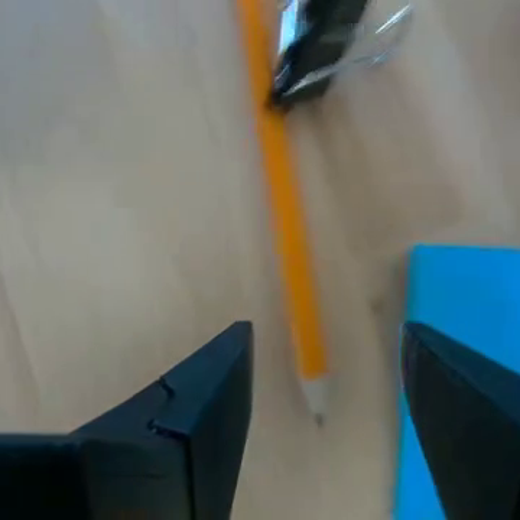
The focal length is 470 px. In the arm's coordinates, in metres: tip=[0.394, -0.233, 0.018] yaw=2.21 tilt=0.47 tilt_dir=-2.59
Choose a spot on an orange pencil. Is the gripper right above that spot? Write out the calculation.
Orange pencil: at (286, 217)
Spot straight below the gripper: (309, 342)
Offset right in the picture: about -0.006 m
Offset up in the picture: about 0.034 m
Picture right, in the arm's axes = (cos(yaw), sin(yaw)) = (cos(2.21), sin(2.21)) = (-0.597, 0.803)
Picture up, in the arm's axes = (-sin(yaw), cos(yaw)) = (-0.803, -0.597)
Move = offset right * picture right + offset up * picture up = -0.006 * (-0.597, 0.803) + 0.034 * (-0.803, -0.597) = (-0.024, -0.025) m
Goal = tip + move = (0.394, -0.233) + (-0.024, -0.025) = (0.370, -0.258) m
Length of the move = sqrt((-0.024)^2 + (-0.025)^2) = 0.035 m
Lined up (within 0.02 m)? 0.035 >= 0.02, so no
